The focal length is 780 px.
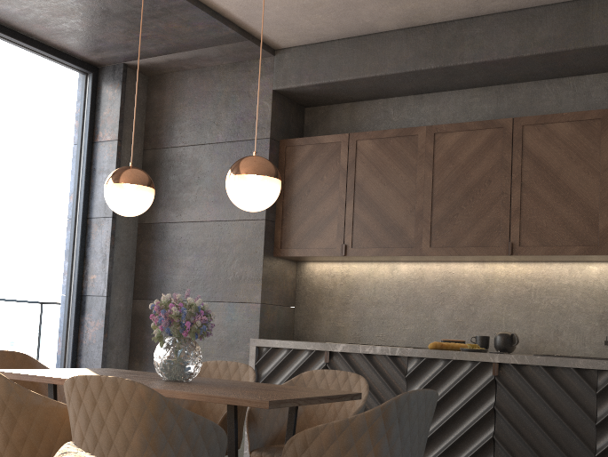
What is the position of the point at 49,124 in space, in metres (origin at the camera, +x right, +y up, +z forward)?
(-1.89, 0.77, 5.76)

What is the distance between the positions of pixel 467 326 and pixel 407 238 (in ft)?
2.37

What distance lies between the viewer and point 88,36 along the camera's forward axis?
18.2ft

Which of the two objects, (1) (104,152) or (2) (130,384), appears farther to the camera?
(1) (104,152)

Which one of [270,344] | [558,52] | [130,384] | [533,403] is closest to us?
[130,384]

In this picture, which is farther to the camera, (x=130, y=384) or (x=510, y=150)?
(x=510, y=150)

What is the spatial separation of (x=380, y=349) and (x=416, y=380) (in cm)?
30

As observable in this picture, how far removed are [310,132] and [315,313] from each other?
140 cm

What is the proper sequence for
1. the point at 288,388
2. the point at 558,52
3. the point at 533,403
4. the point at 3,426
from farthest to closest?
the point at 558,52
the point at 533,403
the point at 288,388
the point at 3,426

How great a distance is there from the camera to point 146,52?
5.80 metres

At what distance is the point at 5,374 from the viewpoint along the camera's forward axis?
3.36m

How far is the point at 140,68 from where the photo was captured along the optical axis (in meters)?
6.18

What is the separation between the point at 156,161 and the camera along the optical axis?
6192 mm

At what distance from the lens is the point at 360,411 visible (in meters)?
3.52

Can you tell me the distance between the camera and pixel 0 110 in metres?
5.37

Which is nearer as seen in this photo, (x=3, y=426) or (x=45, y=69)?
(x=3, y=426)

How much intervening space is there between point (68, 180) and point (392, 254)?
99.6 inches

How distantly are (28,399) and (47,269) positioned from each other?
307 cm

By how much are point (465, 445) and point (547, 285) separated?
1.19 metres

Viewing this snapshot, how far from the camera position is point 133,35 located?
5.48 meters

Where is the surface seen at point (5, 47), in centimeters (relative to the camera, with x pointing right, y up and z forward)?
(-208, 126, 543)

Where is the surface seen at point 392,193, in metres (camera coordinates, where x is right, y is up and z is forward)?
(0.59, 0.23, 5.32)

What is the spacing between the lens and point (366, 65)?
5.40 meters
